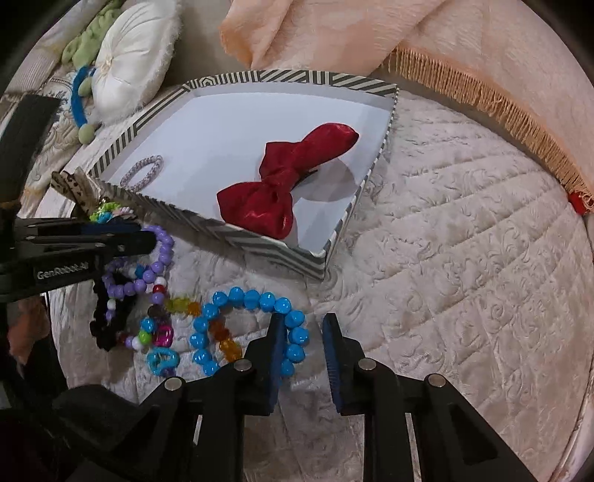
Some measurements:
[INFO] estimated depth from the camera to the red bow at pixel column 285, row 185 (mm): 142
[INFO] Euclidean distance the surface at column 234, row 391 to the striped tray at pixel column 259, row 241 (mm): 73
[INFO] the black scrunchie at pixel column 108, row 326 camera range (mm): 111
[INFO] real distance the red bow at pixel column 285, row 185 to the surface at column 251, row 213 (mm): 31
